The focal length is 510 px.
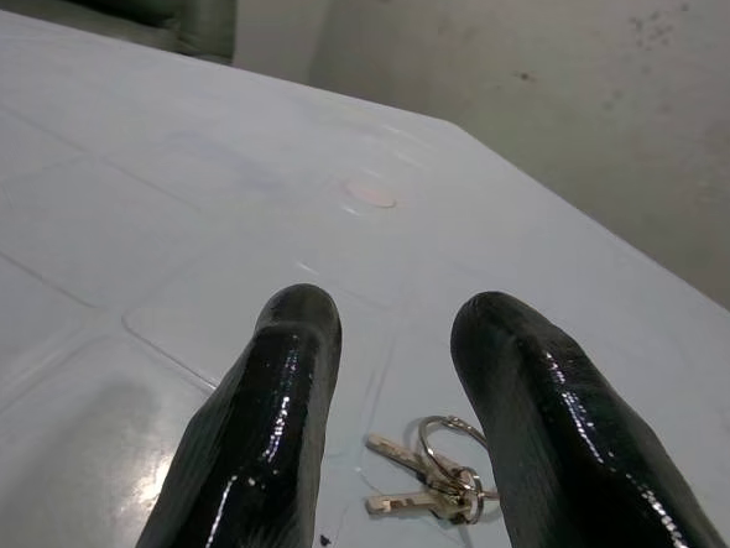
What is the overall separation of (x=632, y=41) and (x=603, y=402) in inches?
39.94

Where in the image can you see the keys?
[436, 475]

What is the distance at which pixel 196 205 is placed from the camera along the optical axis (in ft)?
1.06

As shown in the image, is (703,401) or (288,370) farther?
(703,401)

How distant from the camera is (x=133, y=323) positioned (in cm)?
21.6

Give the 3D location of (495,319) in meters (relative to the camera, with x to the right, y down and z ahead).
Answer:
(0.023, 0.008, 0.090)

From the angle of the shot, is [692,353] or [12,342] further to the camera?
[692,353]

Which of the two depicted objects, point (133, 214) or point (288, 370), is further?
point (133, 214)

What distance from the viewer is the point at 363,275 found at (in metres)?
0.32

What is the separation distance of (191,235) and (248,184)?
0.328ft

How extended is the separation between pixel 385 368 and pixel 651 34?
912 millimetres

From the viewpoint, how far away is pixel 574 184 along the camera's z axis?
93.3 cm

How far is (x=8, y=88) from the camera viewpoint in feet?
1.27

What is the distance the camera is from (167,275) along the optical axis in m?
0.25

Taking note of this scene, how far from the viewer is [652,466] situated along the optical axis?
6.0 cm

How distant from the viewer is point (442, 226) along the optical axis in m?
0.44

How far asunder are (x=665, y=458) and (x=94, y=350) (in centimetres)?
19.7

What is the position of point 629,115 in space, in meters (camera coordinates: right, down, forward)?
(0.468, -0.281, 0.879)
